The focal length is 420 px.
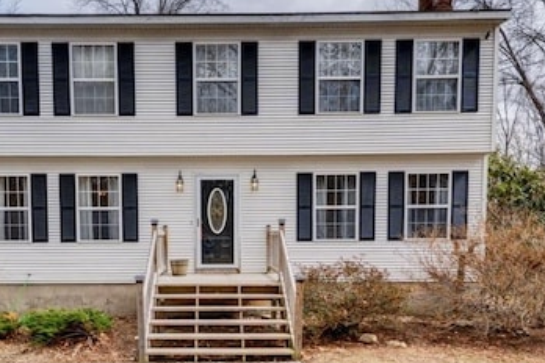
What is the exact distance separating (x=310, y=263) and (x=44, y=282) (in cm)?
573

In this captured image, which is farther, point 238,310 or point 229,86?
point 229,86

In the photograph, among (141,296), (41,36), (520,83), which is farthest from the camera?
(520,83)

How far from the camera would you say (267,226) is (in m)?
9.34

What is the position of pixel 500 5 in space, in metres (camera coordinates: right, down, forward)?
(9.48, -7.50, 18.95)

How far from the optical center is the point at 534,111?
69.8 feet

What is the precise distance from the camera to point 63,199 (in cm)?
866

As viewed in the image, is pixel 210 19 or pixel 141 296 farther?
pixel 210 19

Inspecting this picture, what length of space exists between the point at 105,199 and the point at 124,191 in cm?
47

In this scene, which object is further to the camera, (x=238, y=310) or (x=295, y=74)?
(x=295, y=74)

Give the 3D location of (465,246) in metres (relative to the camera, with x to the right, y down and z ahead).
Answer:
(3.67, 1.24, 8.74)

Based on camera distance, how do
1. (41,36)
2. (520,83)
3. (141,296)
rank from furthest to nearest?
(520,83)
(41,36)
(141,296)

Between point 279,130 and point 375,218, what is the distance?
2.83m

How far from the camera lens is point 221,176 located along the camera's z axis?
9192 millimetres

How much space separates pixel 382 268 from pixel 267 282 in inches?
108

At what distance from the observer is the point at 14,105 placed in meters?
8.33

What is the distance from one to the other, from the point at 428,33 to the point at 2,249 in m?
10.2

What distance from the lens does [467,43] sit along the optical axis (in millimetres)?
9408

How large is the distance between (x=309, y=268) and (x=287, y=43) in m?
4.76

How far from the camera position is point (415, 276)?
374 inches

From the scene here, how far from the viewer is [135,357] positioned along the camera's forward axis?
6.63m

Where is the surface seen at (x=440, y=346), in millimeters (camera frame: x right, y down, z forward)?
(2808, 2812, 7712)

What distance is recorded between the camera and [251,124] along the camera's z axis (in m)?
9.02
